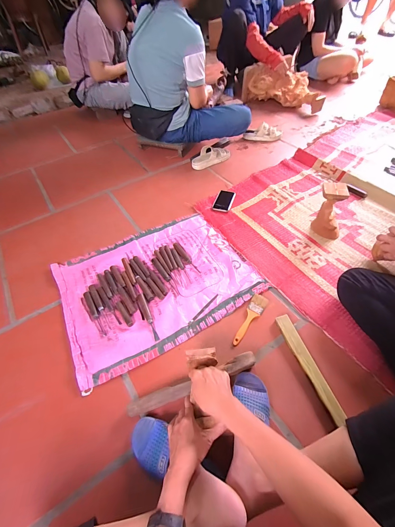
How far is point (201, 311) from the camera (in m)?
0.785
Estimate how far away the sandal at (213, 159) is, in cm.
134.8
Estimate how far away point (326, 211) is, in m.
0.873
